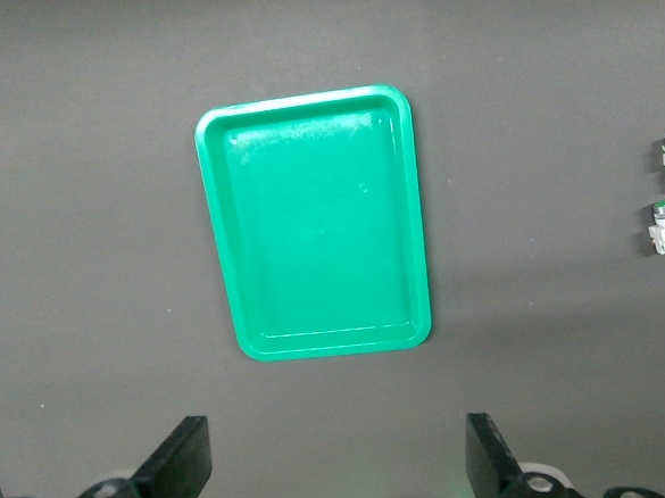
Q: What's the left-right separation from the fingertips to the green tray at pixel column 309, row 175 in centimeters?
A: 6.4 cm left.
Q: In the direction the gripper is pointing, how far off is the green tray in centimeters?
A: 41.6 cm.
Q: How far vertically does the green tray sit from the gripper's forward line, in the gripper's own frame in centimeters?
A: Go 15.7 cm up.
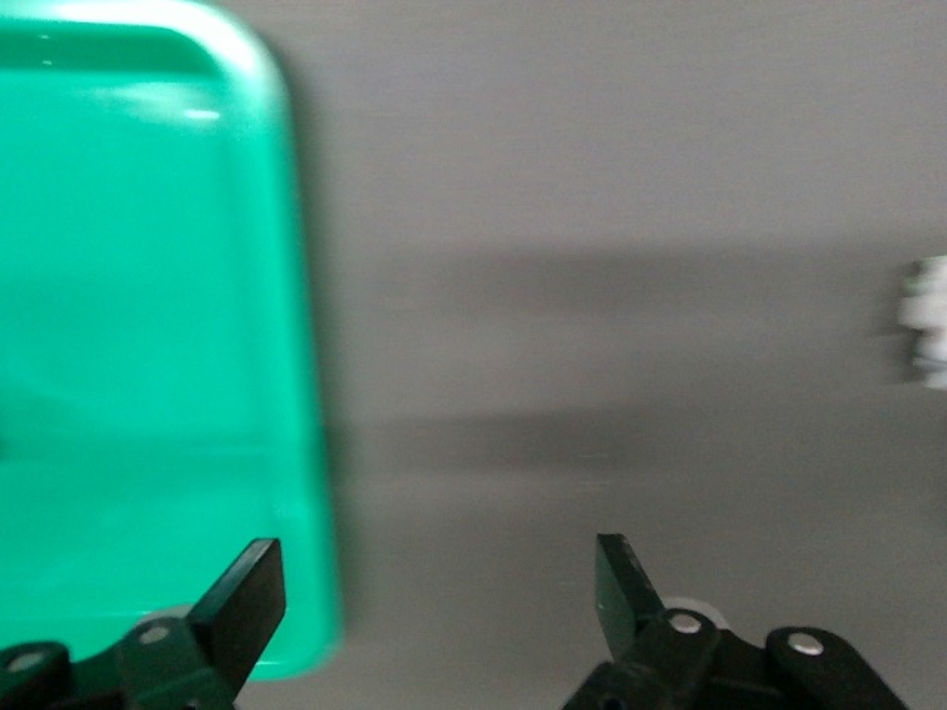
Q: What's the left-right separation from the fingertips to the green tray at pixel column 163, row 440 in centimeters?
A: 15.2 cm left.
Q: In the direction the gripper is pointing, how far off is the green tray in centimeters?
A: 13.0 cm.
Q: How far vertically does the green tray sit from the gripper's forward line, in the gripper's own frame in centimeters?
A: Go 1.0 cm up.
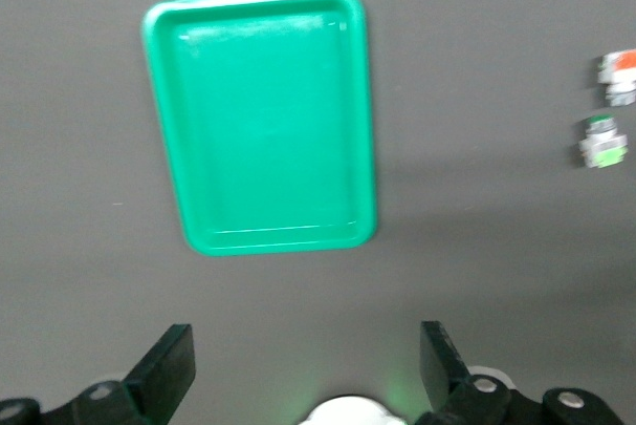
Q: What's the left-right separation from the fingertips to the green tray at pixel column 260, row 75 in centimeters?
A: 8.6 cm left.
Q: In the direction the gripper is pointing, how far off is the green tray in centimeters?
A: 37.6 cm.
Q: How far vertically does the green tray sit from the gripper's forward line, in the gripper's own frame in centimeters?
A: Go 18.8 cm up.
